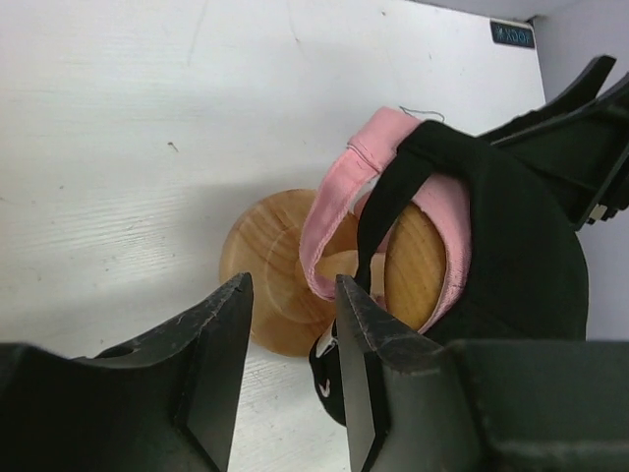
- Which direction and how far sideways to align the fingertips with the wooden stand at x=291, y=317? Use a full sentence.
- Laterally, the wooden stand at x=291, y=317 lies away from the gripper tips by 1 cm to the left.
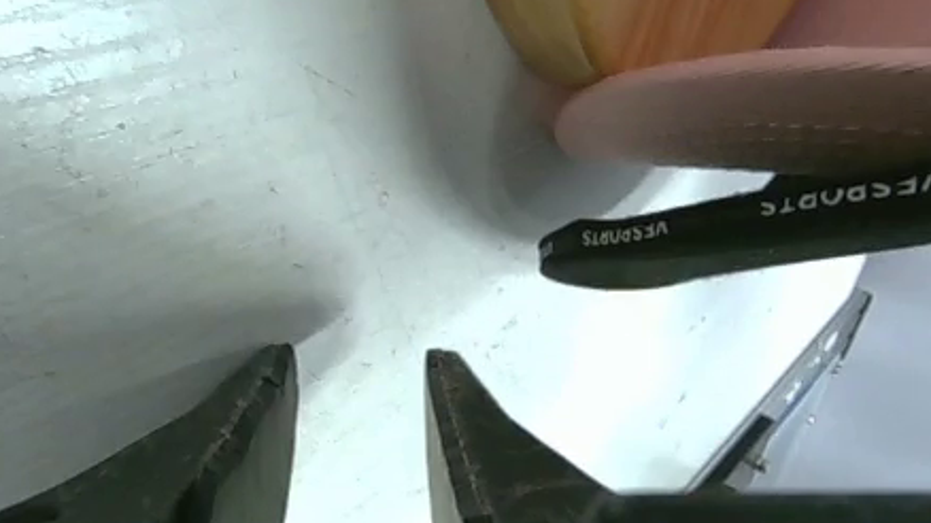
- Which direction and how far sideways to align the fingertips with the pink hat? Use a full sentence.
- Laterally, the pink hat lies away from the gripper tips by 7 cm to the right.
